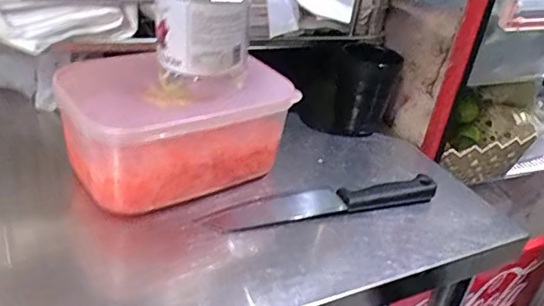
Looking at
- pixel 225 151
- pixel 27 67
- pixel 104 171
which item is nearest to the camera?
pixel 104 171

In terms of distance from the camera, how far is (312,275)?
1.477 ft

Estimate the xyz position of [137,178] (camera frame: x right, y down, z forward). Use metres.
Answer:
(-0.123, 0.024, 0.463)

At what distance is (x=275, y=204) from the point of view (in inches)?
20.81

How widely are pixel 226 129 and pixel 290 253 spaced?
13.1cm

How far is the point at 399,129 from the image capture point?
29.00 inches

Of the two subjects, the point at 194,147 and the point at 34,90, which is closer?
the point at 194,147

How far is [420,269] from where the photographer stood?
1.586ft

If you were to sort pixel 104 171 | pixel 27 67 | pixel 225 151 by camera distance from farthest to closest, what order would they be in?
pixel 27 67 > pixel 225 151 > pixel 104 171

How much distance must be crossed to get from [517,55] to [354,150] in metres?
0.307

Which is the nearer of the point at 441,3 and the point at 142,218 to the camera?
the point at 142,218

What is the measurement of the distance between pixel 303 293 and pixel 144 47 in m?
0.327

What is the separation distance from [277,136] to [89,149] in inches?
7.67

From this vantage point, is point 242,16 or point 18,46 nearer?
point 242,16

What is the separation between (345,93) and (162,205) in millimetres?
292

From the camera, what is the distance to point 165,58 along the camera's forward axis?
19.00 inches

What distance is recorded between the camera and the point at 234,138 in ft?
1.641

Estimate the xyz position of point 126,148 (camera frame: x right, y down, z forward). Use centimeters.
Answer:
(-12.6, -0.4, 43.8)

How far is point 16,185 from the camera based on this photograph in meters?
0.600

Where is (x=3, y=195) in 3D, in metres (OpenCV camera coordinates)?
(-0.315, 0.050, 0.596)

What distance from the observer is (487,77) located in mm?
746

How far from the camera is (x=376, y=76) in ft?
2.091

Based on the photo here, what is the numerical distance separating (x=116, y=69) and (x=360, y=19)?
34.0 cm
